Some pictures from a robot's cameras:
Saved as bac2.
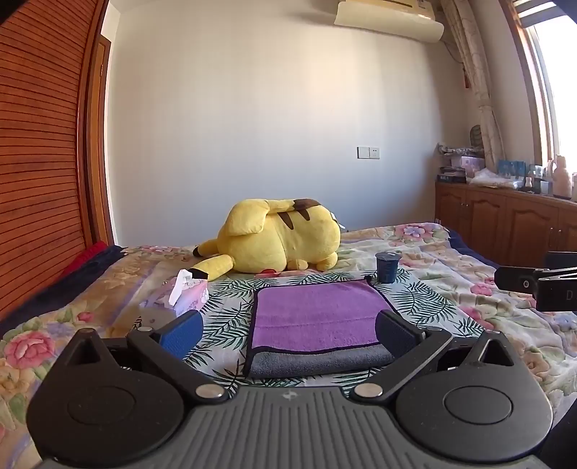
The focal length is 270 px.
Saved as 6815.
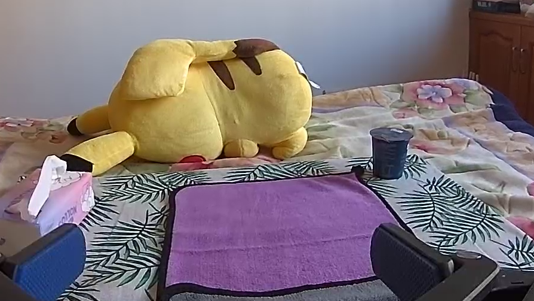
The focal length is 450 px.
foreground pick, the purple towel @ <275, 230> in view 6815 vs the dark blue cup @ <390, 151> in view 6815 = the purple towel
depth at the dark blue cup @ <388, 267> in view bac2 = 64.3 cm
